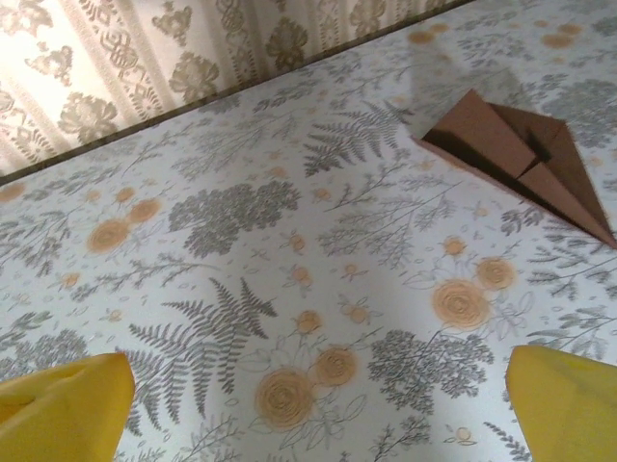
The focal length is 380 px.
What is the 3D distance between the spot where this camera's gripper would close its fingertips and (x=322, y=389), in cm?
18.0

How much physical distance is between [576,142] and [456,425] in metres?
0.32

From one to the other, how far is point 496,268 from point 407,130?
19.2 cm

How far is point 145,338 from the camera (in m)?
0.29

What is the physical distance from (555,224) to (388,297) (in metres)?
0.17

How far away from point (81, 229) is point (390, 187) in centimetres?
31.4

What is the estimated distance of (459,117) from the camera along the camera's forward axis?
1.211 ft

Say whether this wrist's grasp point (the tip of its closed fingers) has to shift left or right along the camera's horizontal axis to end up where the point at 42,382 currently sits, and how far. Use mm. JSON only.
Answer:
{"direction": "left", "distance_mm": 57}

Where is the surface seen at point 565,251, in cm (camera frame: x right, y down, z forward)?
(20.8, 1.7, 30.5)

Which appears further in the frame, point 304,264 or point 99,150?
point 99,150

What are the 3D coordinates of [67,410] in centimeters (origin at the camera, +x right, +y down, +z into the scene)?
(-4.7, 3.5, 7.2)

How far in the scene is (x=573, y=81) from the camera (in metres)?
0.45

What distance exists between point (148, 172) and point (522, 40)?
528mm

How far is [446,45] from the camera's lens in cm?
53.1

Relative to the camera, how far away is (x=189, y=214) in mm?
375

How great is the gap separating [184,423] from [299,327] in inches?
3.99

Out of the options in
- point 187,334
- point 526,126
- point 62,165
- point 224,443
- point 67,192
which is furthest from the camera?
point 62,165

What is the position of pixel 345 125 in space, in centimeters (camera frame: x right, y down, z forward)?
(3.9, -12.4, 43.9)

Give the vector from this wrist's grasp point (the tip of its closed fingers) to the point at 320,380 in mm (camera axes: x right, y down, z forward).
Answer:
(4, 70, 167)

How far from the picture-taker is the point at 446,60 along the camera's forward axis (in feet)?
1.66

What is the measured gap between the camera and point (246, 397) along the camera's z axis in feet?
0.85

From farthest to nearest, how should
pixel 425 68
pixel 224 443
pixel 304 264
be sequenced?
pixel 425 68
pixel 304 264
pixel 224 443

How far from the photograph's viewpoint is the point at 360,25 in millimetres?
576

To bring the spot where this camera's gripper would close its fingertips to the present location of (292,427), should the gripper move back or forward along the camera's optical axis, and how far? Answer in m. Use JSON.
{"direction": "forward", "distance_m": 0.151}

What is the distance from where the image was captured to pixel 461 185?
0.36m

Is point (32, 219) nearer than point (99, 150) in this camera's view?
Yes
